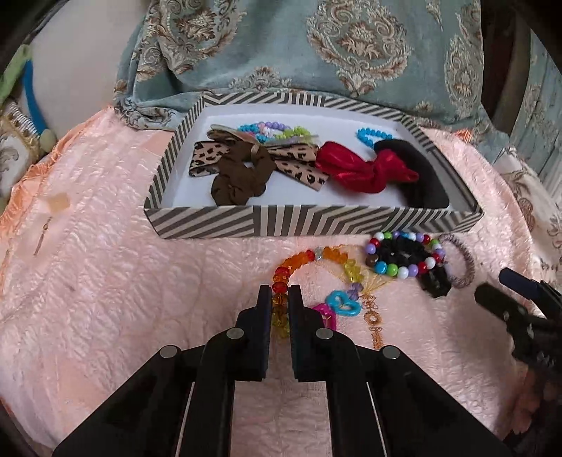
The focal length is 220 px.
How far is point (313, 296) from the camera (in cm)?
13.9
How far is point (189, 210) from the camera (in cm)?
12.9
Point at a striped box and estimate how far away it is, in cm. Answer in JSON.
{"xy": [211, 221], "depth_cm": 14.0}
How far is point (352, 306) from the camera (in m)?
0.135
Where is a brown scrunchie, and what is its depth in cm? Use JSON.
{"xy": [237, 183], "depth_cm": 17.2}
